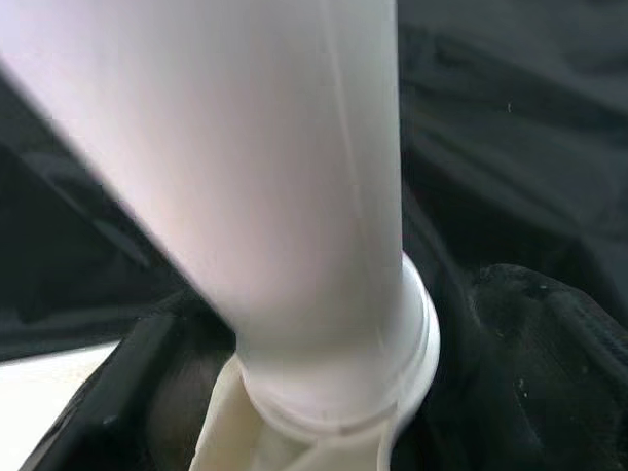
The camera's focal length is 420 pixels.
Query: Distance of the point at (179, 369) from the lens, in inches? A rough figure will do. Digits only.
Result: 3
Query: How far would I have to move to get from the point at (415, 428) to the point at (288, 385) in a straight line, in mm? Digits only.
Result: 30
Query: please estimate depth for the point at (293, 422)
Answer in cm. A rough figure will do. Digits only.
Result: 10
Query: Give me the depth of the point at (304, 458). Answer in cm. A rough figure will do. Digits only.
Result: 9
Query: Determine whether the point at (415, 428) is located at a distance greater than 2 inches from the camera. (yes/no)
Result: Yes.
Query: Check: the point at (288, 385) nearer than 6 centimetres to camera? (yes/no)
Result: No.
